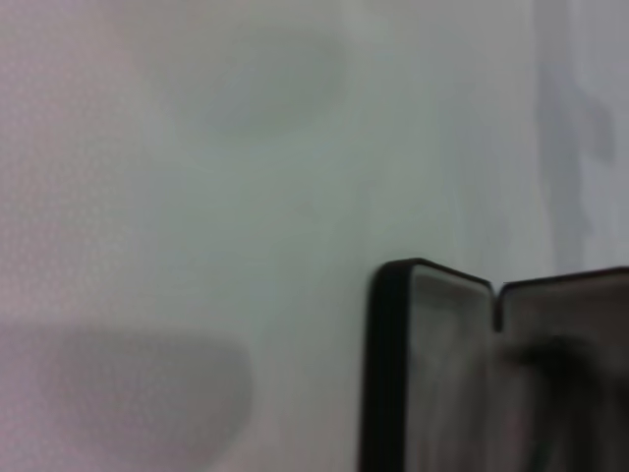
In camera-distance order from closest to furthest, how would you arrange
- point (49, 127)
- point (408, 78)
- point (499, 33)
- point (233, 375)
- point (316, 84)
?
1. point (49, 127)
2. point (233, 375)
3. point (316, 84)
4. point (408, 78)
5. point (499, 33)

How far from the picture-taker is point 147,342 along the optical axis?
138 mm

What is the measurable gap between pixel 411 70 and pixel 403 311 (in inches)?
3.92

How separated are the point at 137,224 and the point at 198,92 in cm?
3.9

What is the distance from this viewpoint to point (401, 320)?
195 mm

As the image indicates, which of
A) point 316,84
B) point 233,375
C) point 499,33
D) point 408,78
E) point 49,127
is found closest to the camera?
point 49,127

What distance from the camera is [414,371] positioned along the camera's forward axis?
0.197m

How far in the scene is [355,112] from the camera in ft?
0.675

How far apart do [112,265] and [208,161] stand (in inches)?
1.51

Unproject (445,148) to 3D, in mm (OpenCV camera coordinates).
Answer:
(53, -38, 252)

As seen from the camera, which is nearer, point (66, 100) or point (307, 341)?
point (66, 100)

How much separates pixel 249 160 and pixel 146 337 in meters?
0.056

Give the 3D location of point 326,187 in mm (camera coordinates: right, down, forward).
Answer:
(2, -16, 191)

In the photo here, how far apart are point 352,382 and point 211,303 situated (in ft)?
0.206

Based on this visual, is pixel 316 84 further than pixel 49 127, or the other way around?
pixel 316 84

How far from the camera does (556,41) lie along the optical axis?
14.67 inches

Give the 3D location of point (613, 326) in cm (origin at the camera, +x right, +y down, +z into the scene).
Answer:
(9.5, 2.9, 19.6)

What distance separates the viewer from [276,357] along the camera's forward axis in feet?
0.552

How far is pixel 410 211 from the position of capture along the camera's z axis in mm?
227

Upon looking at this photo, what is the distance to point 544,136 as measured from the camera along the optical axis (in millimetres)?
343

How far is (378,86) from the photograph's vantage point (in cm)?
21.7

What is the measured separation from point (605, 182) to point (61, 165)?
0.396 m

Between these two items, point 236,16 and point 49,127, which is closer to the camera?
point 49,127
